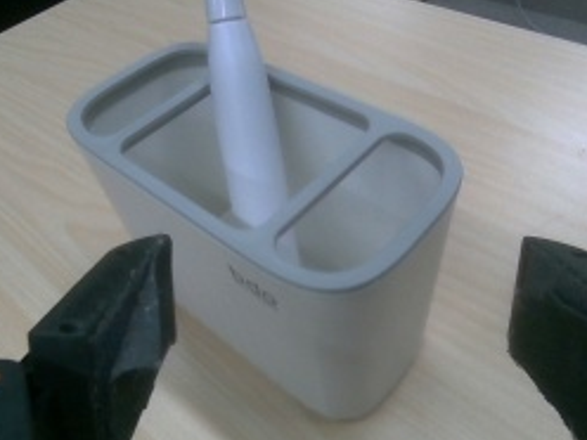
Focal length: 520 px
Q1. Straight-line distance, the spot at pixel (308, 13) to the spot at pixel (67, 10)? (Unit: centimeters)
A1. 24.8

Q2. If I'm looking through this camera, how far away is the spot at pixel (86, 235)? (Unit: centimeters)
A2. 31.4

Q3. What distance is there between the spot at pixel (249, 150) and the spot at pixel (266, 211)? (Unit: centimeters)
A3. 2.6

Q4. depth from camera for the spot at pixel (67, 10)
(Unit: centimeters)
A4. 52.2

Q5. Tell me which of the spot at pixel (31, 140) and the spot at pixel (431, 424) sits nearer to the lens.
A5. spot at pixel (431, 424)

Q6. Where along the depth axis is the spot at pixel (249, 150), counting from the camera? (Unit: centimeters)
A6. 20.4

